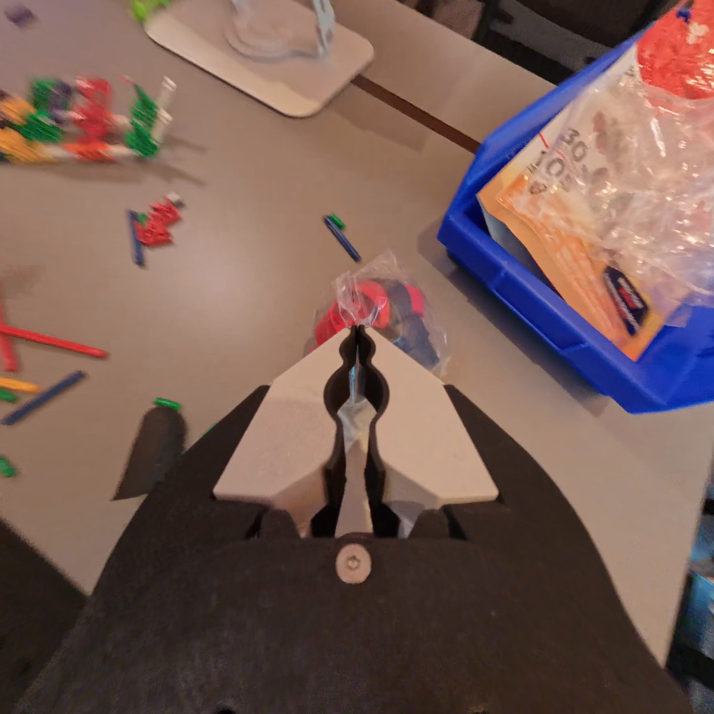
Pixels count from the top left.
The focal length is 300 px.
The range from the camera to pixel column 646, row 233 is 19.1 centimeters.
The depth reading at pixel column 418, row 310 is 18.4 centimeters.
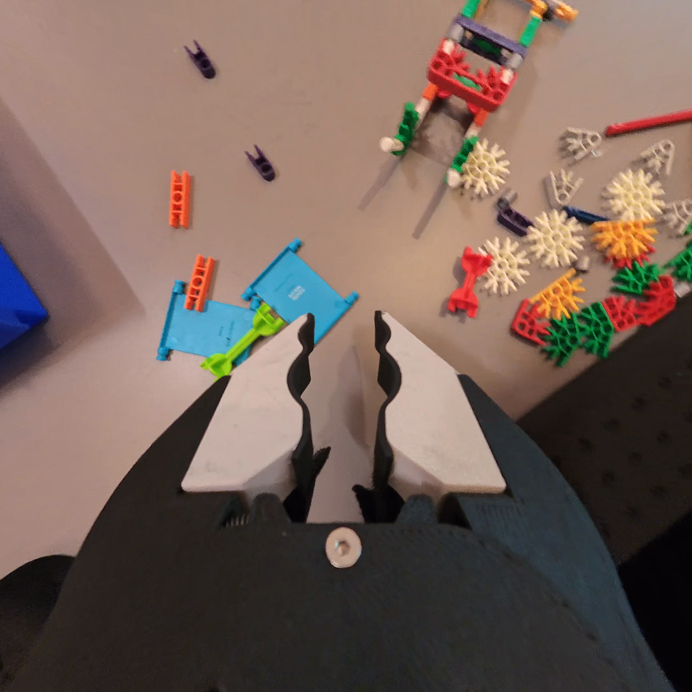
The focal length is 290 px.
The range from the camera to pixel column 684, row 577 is 18.5 centimeters.
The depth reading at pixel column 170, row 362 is 19.8 centimeters.
